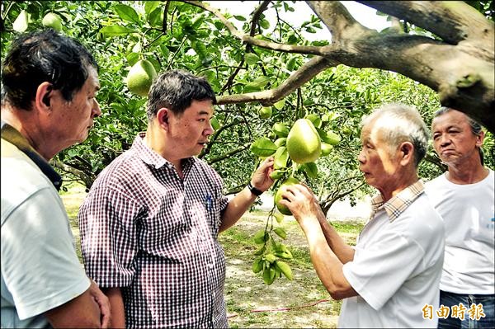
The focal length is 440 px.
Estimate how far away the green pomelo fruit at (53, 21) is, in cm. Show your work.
Endpoints: (42, 19), (62, 26)
True size ≈ 9.6 cm
Apparent size = √((62 − 42)² + (26 − 19)²) = 21 px
Distance from the camera = focal length × true size / apparent size = 440 × 9.6 / 21 = 201.1 cm
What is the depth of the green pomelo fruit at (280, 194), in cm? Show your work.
Endpoints: (290, 177), (282, 214)
True size ≈ 16.2 cm
Apparent size = √((290 − 282)² + (214 − 177)²) = 38 px
Distance from the camera = focal length × true size / apparent size = 440 × 16.2 / 38 = 187.6 cm
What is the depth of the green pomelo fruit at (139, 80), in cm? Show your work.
Endpoints: (148, 60), (133, 93)
True size ≈ 16.3 cm
Apparent size = √((148 − 133)² + (93 − 60)²) = 36 px
Distance from the camera = focal length × true size / apparent size = 440 × 16.3 / 36 = 199.2 cm
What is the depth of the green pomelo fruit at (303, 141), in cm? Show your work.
Endpoints: (303, 118), (303, 164)
True size ≈ 17.4 cm
Apparent size = 164 − 118 = 46 px
Distance from the camera = focal length × true size / apparent size = 440 × 17.4 / 46 = 166.4 cm
